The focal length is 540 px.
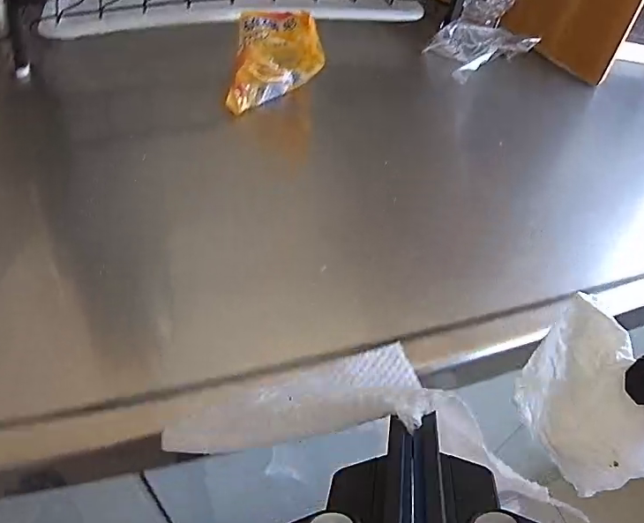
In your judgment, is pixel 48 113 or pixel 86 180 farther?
pixel 48 113

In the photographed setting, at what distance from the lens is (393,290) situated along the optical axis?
297 millimetres

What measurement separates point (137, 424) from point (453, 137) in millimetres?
309

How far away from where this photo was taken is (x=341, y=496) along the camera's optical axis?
91 mm

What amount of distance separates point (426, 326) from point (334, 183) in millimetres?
117

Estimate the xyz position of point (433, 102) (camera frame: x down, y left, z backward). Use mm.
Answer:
(-134, -90, -437)

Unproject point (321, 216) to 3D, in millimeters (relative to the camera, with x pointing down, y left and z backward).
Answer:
(-27, 0, -327)

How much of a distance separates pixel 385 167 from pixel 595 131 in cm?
24.1

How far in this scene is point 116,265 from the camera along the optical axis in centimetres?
28.2

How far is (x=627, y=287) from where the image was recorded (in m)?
0.33

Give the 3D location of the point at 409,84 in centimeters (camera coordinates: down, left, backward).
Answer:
(-15.4, -7.2, -45.1)

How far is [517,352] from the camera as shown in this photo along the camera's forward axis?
11.34 inches

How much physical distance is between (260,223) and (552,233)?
196 millimetres

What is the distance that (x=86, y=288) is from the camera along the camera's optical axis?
26.9cm

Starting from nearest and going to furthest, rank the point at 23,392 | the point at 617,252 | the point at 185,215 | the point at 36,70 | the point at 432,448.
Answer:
the point at 432,448
the point at 23,392
the point at 185,215
the point at 617,252
the point at 36,70

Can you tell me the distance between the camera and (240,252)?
29.9 centimetres

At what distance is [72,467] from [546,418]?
21.2 centimetres

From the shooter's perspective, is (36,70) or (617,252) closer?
(617,252)

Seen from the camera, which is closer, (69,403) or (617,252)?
(69,403)

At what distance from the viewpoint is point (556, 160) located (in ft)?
1.36

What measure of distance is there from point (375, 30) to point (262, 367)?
39.3cm

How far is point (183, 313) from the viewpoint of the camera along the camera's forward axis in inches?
10.56

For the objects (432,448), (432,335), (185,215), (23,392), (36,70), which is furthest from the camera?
(36,70)
